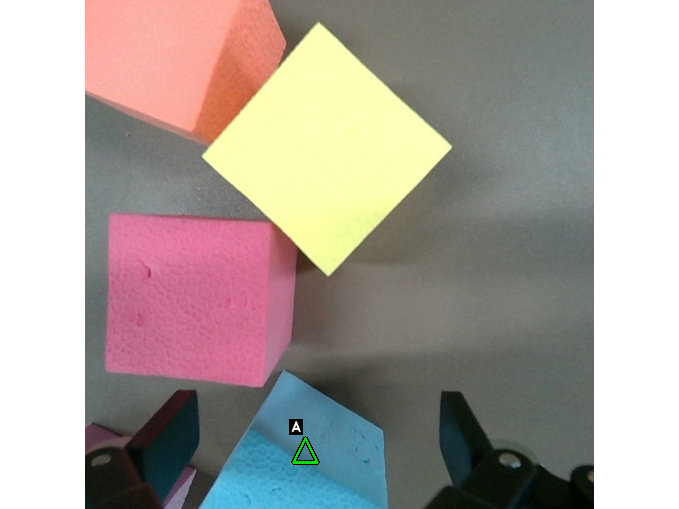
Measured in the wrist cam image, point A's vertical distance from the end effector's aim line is 0.009 m down.
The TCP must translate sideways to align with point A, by 0.004 m to the left.
